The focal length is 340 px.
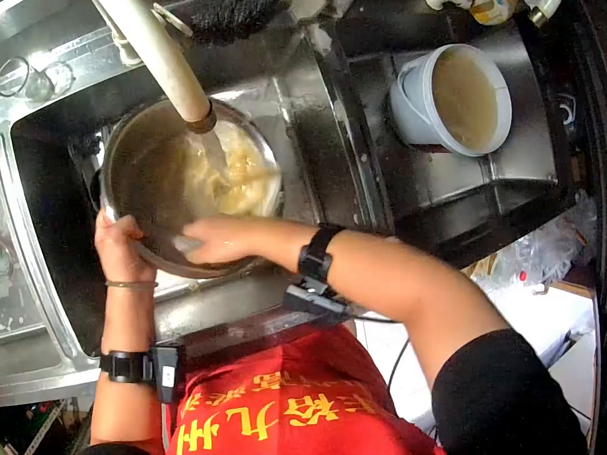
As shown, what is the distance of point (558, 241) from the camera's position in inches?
52.79

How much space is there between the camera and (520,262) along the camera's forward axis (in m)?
1.39

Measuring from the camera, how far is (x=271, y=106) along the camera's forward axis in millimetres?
725

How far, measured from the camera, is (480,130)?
70.4 cm

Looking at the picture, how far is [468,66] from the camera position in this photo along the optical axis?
67.3 centimetres

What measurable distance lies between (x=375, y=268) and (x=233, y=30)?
378 mm

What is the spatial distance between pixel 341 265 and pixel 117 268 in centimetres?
23.7

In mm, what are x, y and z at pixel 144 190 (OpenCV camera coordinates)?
(-239, -57, 476)

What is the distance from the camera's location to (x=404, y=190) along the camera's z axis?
84.5 centimetres

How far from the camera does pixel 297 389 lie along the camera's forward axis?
0.30 meters

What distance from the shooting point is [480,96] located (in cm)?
68.1

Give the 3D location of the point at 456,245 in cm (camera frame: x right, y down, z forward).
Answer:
(28.5, 3.4, 58.9)

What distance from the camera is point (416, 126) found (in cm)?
68.5

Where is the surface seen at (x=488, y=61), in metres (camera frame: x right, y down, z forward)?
(0.450, -0.380, 0.653)

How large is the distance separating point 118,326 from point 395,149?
73.0 centimetres
